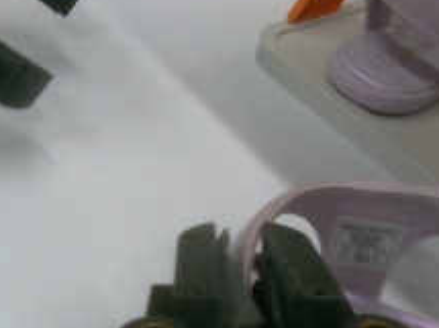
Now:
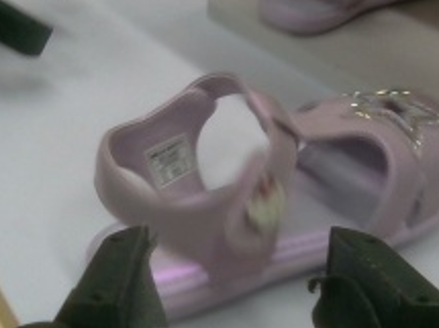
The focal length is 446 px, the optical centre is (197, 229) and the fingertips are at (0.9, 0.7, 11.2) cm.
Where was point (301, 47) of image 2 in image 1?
[380, 132]
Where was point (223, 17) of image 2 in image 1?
[281, 71]
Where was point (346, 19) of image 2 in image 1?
[438, 98]
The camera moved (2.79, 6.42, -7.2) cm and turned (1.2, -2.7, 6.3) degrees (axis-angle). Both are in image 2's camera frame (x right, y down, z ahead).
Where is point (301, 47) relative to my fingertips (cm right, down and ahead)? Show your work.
Match in image 1: (380, 132)
Lens distortion: small
Corrected for the turn = (380, 132) rotated by (-1.2, 2.7, -6.3) degrees = (393, 119)
Shift in x = 393 - 301 = 92 px
Pixels from centre = 393 - 197 = 196 px
Depth = (focal length · move right - pixels from centre · move ahead) / shift = (446 · 2.79 - 196 · (-7.2)) / 92 = (1244.34 - (-1411.2)) / 92 = 2655.54 / 92 = 28.9 cm
Right of the camera ≈ 6.8 cm
Down from the camera ≈ -11.9 cm
From the fingertips = (right, down, depth) - fingertips = (6.8, -11.9, 28.9) - (0.9, 0.7, 11.2) = (5.9, -12.6, 17.7) cm
Between the fingers? no
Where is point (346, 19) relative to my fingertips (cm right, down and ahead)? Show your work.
Match in image 1: (438, 98)
Lens distortion: small
Corrected for the turn = (438, 98) rotated by (-1.2, 2.7, -6.3) degrees = (448, 78)
Shift in x = 448 - 346 = 102 px
Pixels from centre = 448 - 197 = 251 px
Depth = (focal length · move right - pixels from centre · move ahead) / shift = (446 · 2.79 - 251 · (-7.2)) / 102 = (1244.34 - (-1807.2)) / 102 = 3051.54 / 102 = 29.9 cm
Right of the camera ≈ 10.1 cm
Down from the camera ≈ -14.3 cm
From the fingertips = (right, down, depth) - fingertips = (10.1, -14.3, 29.9) - (0.9, 0.7, 11.2) = (9.2, -15.0, 18.7) cm
Between the fingers? no
